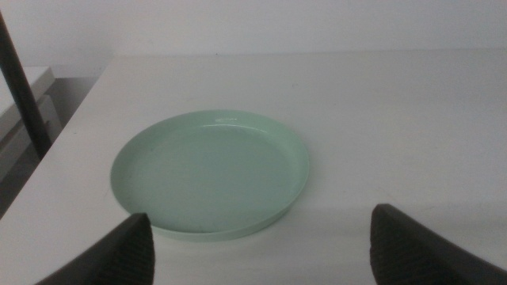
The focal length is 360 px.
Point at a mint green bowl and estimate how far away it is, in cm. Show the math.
Pixel: (210, 170)
Opposite edges: (111, 178), (307, 172)
Apparent span = √((307 - 111)² + (178 - 172)²) = 196 px
Real span ≈ 17.6 cm
Distance = focal length · real span / apparent span = 360 · 17.6 / 196 = 32.3 cm
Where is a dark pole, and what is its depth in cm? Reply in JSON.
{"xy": [13, 72], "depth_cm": 35.0}
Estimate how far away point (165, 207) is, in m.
0.307
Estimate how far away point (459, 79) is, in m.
0.510
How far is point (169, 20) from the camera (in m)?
0.562
